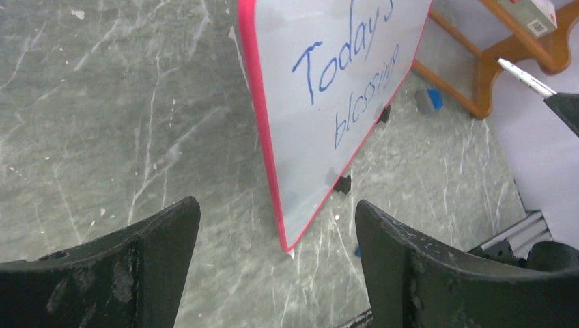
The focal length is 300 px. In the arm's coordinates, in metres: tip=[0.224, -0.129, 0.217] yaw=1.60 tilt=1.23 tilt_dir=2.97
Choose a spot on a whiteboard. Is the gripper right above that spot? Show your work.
Whiteboard: pixel (330, 48)
Spot straight below the gripper: (193, 228)
Gap right in the image ≈ 0.042 m
Gap up in the image ≈ 0.112 m
Image right, in the arm's axes = (cos(yaw), sin(yaw)) = (cos(1.60), sin(1.60)) = (-0.029, 1.000)
Image up, in the arm's axes = (-sin(yaw), cos(yaw)) = (-1.000, -0.029)
Move = gap right · image right + gap up · image up = 0.042 · (-0.029, 1.000) + 0.112 · (-1.000, -0.029) = (-0.113, 0.039) m
Target = tip + move = (0.224, -0.129) + (-0.113, 0.039) = (0.111, -0.090) m
Length of the move = √((-0.113)² + 0.039²) = 0.120 m
Lined up (within 0.02 m)? 0.120 ≥ 0.02, so no
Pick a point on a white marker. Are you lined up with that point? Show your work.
White marker: pixel (525, 78)
Spot straight below the gripper: (193, 228)
Gap right in the image ≈ 0.301 m
Gap up in the image ≈ 0.162 m
Image right, in the arm's axes = (cos(yaw), sin(yaw)) = (cos(1.60), sin(1.60)) = (-0.029, 1.000)
Image up, in the arm's axes = (-sin(yaw), cos(yaw)) = (-1.000, -0.029)
Move = gap right · image right + gap up · image up = 0.301 · (-0.029, 1.000) + 0.162 · (-1.000, -0.029) = (-0.171, 0.296) m
Target = tip + move = (0.224, -0.129) + (-0.171, 0.296) = (0.053, 0.167) m
Length of the move = √((-0.171)² + 0.296²) = 0.342 m
Lined up (within 0.02 m)? 0.342 ≥ 0.02, so no
